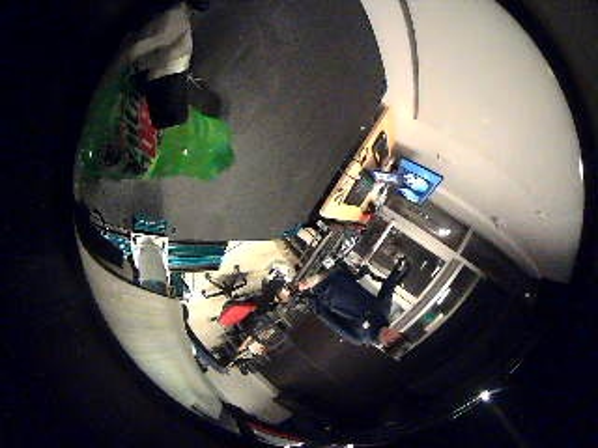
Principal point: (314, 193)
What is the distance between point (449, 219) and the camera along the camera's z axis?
61.90 inches

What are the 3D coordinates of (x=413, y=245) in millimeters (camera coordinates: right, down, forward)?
(1382, 840, 1877)

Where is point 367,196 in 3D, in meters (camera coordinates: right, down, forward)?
(0.363, 0.049, 1.173)

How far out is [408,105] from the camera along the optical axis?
0.67m

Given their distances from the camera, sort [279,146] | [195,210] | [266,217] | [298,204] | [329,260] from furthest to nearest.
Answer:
[329,260] → [298,204] → [266,217] → [279,146] → [195,210]

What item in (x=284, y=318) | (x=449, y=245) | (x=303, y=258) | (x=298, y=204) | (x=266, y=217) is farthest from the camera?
(x=284, y=318)

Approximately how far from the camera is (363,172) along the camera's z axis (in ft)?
2.79

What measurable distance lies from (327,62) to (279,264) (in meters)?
2.66

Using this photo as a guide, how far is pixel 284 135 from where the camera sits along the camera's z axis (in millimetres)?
352

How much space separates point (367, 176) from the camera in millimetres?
925

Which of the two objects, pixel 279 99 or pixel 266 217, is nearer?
pixel 279 99

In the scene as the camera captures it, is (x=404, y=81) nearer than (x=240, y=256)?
Yes

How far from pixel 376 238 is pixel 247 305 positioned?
2119 millimetres

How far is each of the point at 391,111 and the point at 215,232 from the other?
1055 mm

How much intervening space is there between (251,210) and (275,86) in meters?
0.33

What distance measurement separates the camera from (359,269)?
124.5 centimetres

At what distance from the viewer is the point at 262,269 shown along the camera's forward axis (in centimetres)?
204.7

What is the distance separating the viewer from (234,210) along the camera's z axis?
0.33 m

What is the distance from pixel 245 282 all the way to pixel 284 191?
2223mm

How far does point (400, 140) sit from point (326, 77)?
3.115 feet

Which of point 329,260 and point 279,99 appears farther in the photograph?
point 329,260

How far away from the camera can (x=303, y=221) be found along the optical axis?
0.61 metres

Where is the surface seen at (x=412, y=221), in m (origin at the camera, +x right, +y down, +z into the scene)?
(1.338, 0.459, 1.927)
